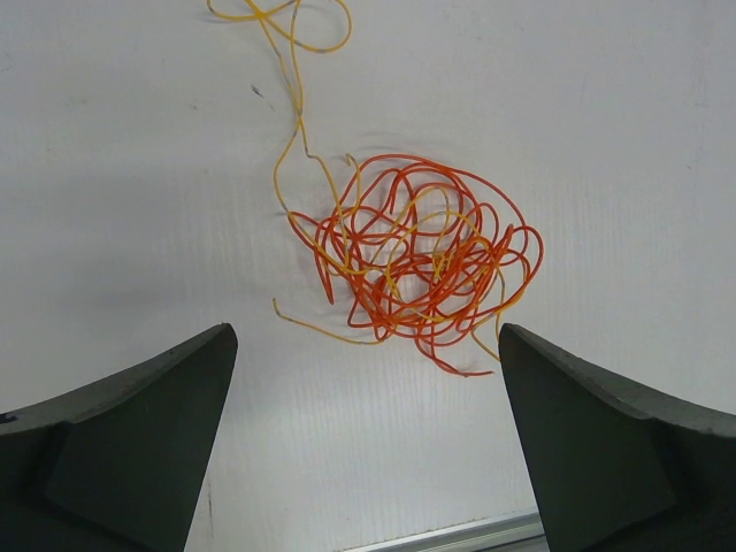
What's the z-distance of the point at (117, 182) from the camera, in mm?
about 233 mm
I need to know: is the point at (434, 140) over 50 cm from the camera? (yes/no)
no
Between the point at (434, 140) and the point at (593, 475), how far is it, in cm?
about 21.6 cm
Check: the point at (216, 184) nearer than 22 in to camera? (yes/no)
yes
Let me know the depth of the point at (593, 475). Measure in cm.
about 8.7 cm
